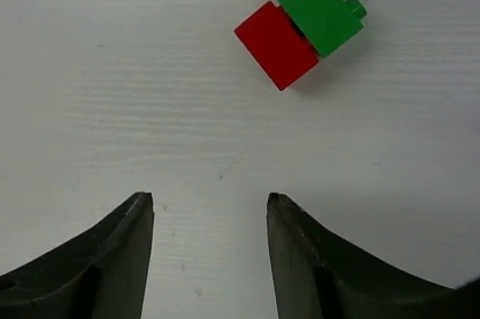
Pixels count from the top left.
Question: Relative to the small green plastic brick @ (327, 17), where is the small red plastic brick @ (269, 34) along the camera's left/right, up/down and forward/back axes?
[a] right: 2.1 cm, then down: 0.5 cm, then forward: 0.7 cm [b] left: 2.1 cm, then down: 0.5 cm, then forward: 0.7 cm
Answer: b

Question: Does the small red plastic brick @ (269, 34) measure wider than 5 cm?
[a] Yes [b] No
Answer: b

